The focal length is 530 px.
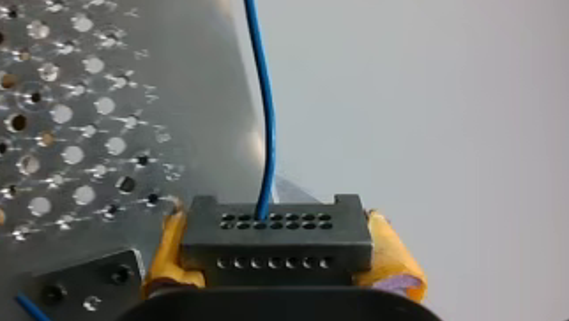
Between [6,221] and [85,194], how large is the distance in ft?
0.119

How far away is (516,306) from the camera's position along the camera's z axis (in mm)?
367

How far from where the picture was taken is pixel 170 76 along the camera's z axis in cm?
26.3

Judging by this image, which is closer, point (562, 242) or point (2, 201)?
point (2, 201)

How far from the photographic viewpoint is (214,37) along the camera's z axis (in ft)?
0.885

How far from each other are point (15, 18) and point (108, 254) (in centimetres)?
11.8

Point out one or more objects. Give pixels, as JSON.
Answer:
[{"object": "black connector", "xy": [276, 238]}]

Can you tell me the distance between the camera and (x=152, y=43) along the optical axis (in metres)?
0.260

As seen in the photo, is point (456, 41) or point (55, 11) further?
point (456, 41)

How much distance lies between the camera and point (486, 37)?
33.4cm

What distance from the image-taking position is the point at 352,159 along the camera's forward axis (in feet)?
1.035

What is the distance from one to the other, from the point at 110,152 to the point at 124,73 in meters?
0.039

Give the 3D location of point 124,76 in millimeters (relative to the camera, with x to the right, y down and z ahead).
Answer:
(-78, -41, 257)

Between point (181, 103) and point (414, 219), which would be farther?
point (414, 219)

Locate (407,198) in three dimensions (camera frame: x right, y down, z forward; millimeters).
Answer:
(76, 23, 330)

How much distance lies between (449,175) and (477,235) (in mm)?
46

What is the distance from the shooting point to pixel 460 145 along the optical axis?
0.339 m

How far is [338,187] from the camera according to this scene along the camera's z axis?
0.314 metres
